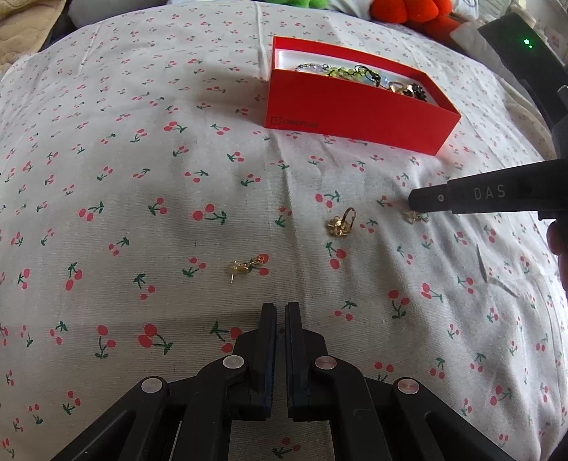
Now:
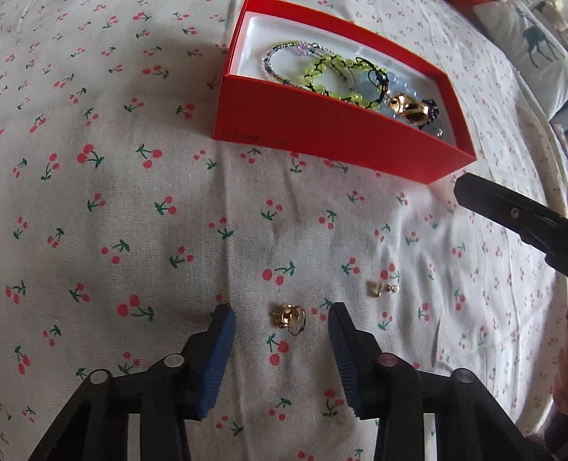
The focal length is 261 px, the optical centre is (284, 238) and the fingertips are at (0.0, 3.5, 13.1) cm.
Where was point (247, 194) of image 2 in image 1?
[295, 153]
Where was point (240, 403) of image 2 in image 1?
[305, 301]
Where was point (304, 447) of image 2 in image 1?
[380, 356]
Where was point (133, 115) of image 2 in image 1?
[204, 111]
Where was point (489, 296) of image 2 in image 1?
[520, 237]
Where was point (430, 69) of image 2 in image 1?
[412, 72]
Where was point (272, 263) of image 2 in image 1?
[321, 189]
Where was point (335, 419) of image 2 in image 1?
[405, 320]
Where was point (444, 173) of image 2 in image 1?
[442, 140]
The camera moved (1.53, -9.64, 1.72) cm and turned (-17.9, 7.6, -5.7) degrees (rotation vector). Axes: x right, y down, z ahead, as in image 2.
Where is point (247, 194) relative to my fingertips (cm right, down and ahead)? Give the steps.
Match in image 1: (295, 153)
Lens distortion: small
Corrected for the turn = (295, 153) rotated by (17.9, -7.6, 5.7) degrees = (273, 49)
Shift in y = 49 - 194 = -145 px
Pixels from centre = 49 - 238 = -189 px
Depth = (focal length × move down - pixels from centre × move ahead) / shift = (261 × (-9.64) - (-189) × 1.72) / (-145) = (-2516.04 - (-325.08)) / (-145) = -2190.96 / (-145) = 15.1 cm
Right of the camera = (x - centre x) × depth / focal length = (247 - 284) × 15.1 / 261 = -2.1 cm
Down from the camera = (y - centre y) × depth / focal length = (194 - 238) × 15.1 / 261 = -2.5 cm
From the fingertips = (right, down, depth) - fingertips = (-2.1, -2.5, 15.1) - (0.0, 3.5, 13.1) = (-2.1, -6.0, 2.0) cm
Between the fingers? no
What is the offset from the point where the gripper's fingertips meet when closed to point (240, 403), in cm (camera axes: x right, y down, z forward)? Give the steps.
Match in image 1: (305, 301)
Lens distortion: too large to triangulate
Depth by eye ≈ 11.6 cm
Right of the camera ≈ -2.3 cm
Down from the camera ≈ 8.6 cm
From the fingertips = (right, down, depth) - fingertips = (-2.3, 8.6, 11.6) - (0.0, 3.5, 13.1) = (-2.3, 5.1, -1.5) cm
Between the fingers? no
